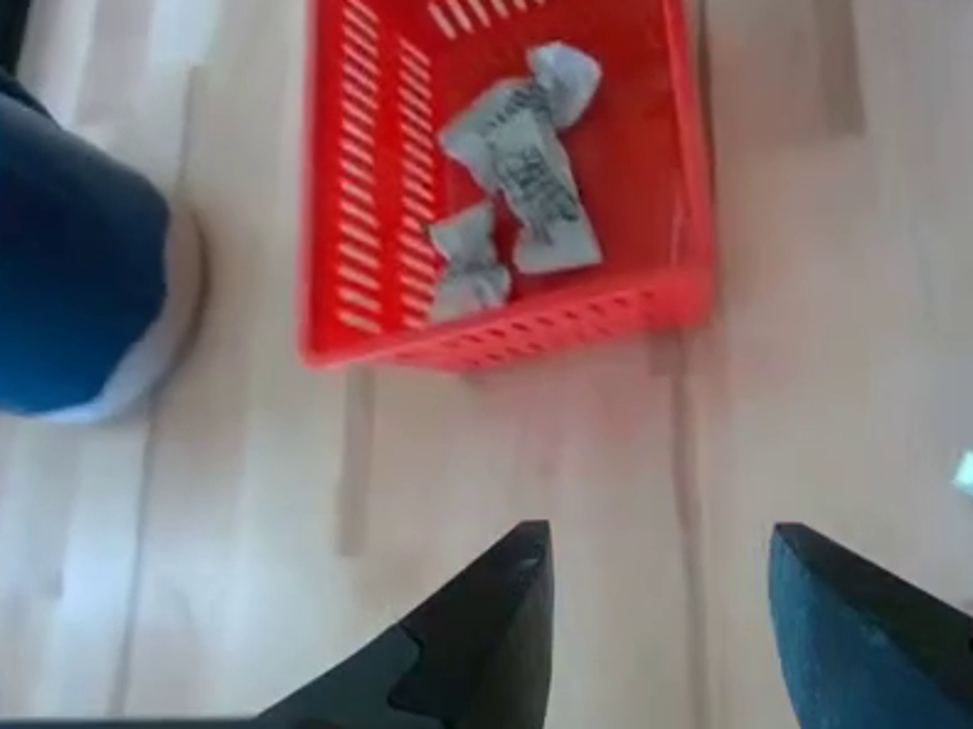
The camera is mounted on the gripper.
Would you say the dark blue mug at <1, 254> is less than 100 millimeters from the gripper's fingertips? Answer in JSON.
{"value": false}

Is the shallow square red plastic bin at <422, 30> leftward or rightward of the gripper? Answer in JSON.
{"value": "left"}

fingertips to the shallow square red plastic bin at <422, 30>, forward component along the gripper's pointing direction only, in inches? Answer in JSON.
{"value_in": 8.2}

